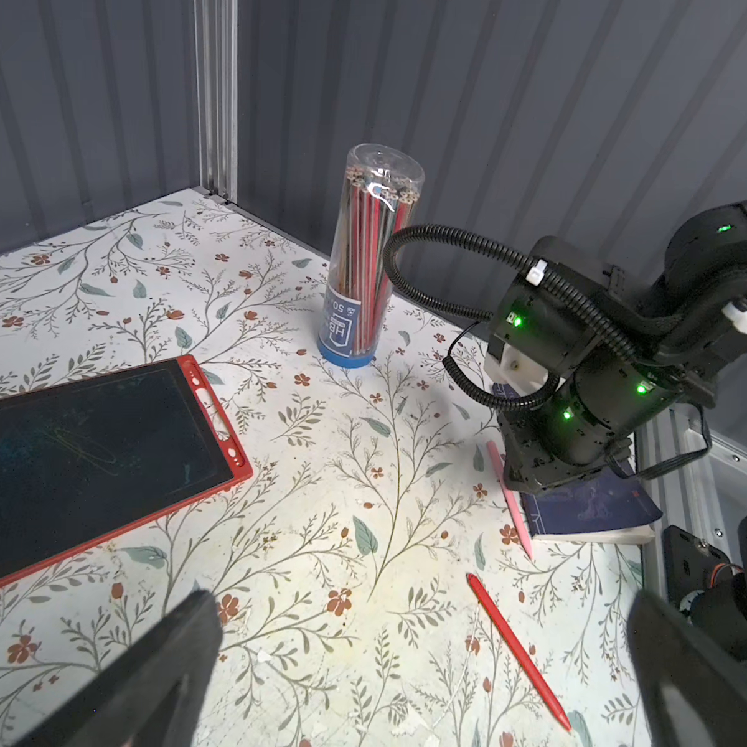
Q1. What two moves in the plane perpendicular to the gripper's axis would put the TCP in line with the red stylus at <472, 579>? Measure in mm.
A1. In gripper coordinates, pointing the fingers straight at the red stylus at <472, 579> calls for a shift of 43 mm to the right and 210 mm down.

